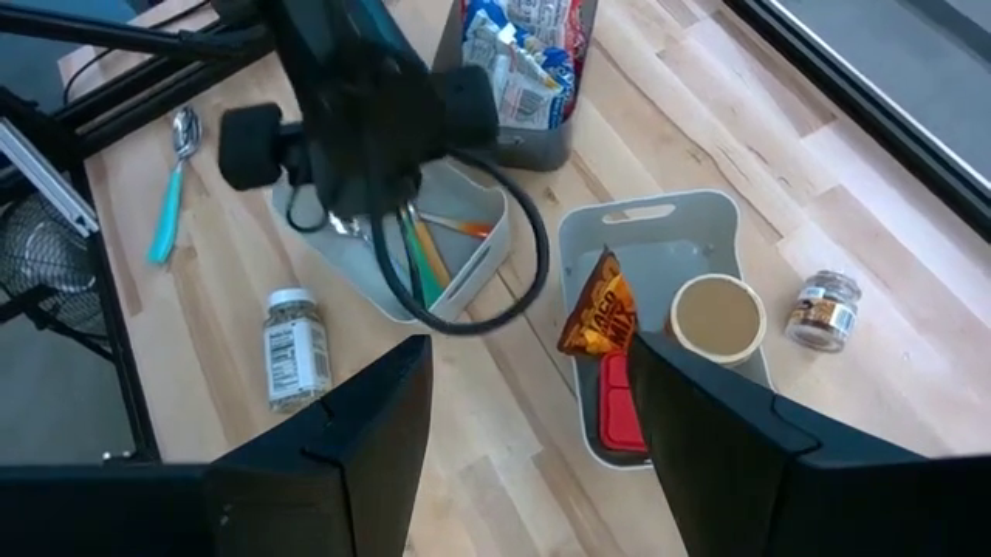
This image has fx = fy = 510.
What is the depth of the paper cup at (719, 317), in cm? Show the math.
True span ≈ 5.7 cm
Opposite edges: (676, 296), (762, 338)
Span in pixels = √((762 - 676)² + (338 - 296)²) = 96 px
Depth = focal length · true span / span in pixels = 510 · 5.7 / 96 = 30.3 cm
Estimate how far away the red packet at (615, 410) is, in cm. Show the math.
True span ≈ 6.5 cm
Opposite edges: (604, 355), (624, 452)
Span in pixels = √((624 - 604)² + (452 - 355)²) = 99 px
Depth = focal length · true span / span in pixels = 510 · 6.5 / 99 = 33.5 cm
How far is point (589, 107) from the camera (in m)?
0.521
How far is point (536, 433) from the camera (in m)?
0.424
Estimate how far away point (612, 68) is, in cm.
53.3
